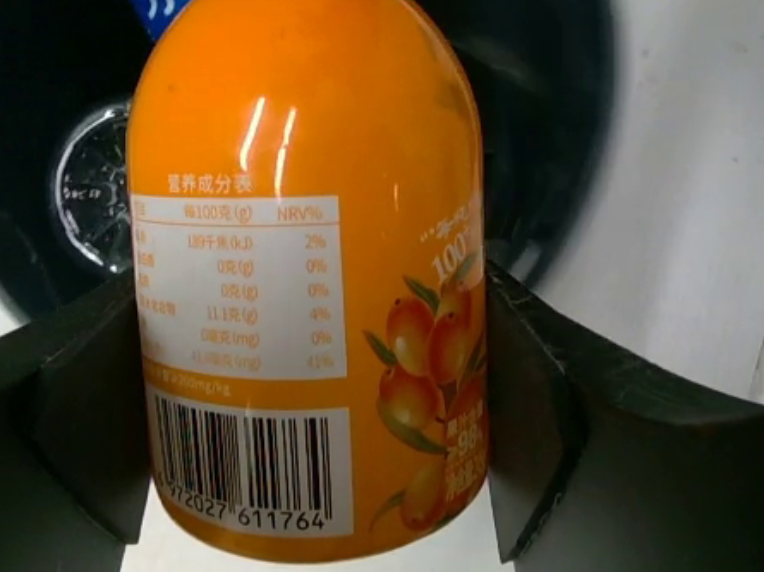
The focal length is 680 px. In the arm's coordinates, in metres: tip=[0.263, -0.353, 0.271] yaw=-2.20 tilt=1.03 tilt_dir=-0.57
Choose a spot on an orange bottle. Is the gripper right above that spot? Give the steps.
Orange bottle: at (304, 155)
Going straight down, the gripper lands at: (323, 273)
Offset right in the picture ≈ 0.005 m (measured in the arm's xy plane; from this camera angle, the point appears left of the landing spot)
Offset up in the picture ≈ 0.016 m
Picture right, in the arm's axes = (cos(yaw), sin(yaw)) = (cos(-2.20), sin(-2.20)) = (-0.589, -0.808)
Picture up, in the arm's axes = (-sin(yaw), cos(yaw)) = (0.808, -0.589)
Move = offset right × picture right + offset up × picture up = 0.005 × (-0.589, -0.808) + 0.016 × (0.808, -0.589) = (0.010, -0.013) m
Target = tip + move = (0.263, -0.353) + (0.010, -0.013) = (0.273, -0.366) m
Distance to move = √(0.010² + (-0.013)²) = 0.016 m
Lined up (within 0.02 m)? 0.016 < 0.02, so yes
